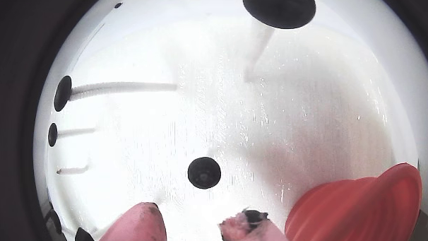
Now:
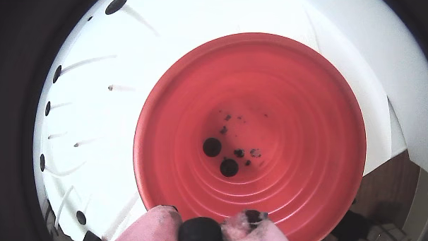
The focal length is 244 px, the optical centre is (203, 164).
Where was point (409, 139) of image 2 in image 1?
out of view
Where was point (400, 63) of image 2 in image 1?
out of view
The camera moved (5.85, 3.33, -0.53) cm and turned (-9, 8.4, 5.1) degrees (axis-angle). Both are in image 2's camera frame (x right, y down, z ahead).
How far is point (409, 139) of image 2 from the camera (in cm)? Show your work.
In image 1: out of view, so can't triangulate
Depth by eye: about 14.4 cm
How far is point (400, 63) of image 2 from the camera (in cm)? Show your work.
In image 1: out of view, so can't triangulate
Depth by eye: about 14.5 cm
